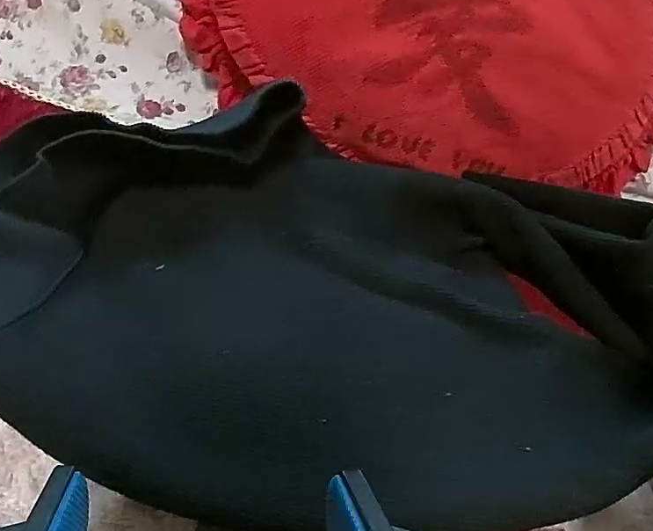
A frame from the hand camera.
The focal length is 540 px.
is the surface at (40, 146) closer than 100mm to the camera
no

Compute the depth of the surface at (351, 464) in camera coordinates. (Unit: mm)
About 173mm.

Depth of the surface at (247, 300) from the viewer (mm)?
I'd estimate 215mm.

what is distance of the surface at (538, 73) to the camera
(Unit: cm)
About 35.4cm from the camera.

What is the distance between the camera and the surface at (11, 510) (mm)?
Depth: 146mm.

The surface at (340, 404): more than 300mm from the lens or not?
no

